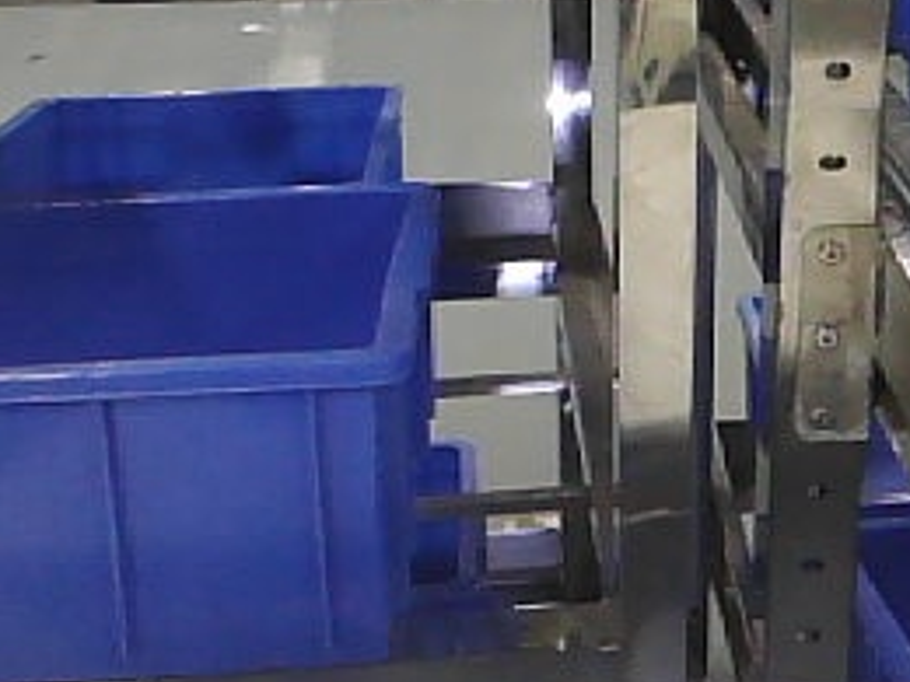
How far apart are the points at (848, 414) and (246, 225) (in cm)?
46.0
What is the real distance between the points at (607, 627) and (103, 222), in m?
0.457
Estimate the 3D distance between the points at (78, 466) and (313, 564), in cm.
12.6
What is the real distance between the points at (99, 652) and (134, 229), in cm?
34.6
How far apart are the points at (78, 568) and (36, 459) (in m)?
0.063
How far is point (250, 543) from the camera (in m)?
0.870
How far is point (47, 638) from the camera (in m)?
0.878
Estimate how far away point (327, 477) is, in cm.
86.1
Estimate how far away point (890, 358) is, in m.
0.895
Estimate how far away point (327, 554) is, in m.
0.875
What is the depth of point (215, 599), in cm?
87.7
